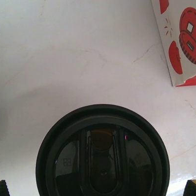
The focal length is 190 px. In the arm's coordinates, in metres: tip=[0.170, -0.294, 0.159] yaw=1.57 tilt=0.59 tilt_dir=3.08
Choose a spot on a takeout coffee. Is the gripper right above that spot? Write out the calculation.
Takeout coffee: pixel (102, 170)
Going straight down, the gripper lands at: (93, 180)
Offset right in the picture: about 0.005 m
Offset up in the picture: about 0.006 m
Picture right, in the arm's axes = (cos(yaw), sin(yaw)) = (cos(1.57), sin(1.57)) = (0.001, 1.000)
Picture up, in the arm's axes = (-sin(yaw), cos(yaw)) = (-1.000, 0.001)
Move = offset right * picture right + offset up * picture up = 0.005 * (0.001, 1.000) + 0.006 * (-1.000, 0.001) = (-0.006, 0.005) m
New position = tip + move = (0.170, -0.294) + (-0.006, 0.005) = (0.164, -0.289) m
Distance to move = sqrt((-0.006)^2 + 0.005^2) = 0.008 m
Lined up (within 0.02 m)? 0.008 < 0.02, so yes
